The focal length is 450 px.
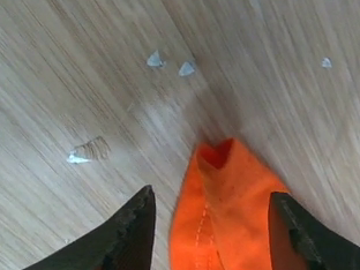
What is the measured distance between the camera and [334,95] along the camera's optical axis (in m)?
0.171

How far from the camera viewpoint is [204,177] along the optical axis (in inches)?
6.55

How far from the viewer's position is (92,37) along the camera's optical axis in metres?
0.144

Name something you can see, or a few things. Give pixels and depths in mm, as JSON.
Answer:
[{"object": "orange t-shirt", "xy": [224, 263], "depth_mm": 177}]

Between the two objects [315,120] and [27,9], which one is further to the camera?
[315,120]

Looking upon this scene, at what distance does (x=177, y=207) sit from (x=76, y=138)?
0.049 metres

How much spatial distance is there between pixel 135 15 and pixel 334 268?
97 millimetres

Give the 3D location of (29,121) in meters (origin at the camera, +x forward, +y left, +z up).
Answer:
(0.154, 0.049, 0.004)

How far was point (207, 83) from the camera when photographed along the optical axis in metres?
0.159

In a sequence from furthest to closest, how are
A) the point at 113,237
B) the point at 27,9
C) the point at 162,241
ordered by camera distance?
the point at 162,241
the point at 27,9
the point at 113,237

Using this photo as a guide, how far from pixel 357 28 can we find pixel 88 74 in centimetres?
9.5

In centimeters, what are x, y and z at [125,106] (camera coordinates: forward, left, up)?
(15.7, 1.8, 1.0)

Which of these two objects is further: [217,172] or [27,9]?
[217,172]

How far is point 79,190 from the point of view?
0.171m

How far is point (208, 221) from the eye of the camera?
17.9cm

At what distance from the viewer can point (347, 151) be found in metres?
0.186

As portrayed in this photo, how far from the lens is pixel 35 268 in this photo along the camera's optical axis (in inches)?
3.56

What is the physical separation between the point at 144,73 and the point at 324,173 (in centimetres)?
9.0
